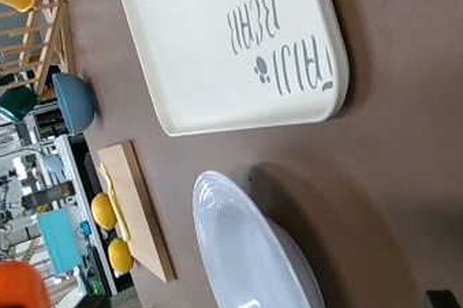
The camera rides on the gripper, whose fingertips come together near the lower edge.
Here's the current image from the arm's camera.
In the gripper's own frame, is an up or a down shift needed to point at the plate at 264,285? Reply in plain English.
The gripper should go down.
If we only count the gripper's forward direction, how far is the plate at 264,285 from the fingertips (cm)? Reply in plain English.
Close to 28.9 centimeters.
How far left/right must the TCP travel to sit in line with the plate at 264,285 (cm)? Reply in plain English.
Estimate: 2.3 centimeters left.
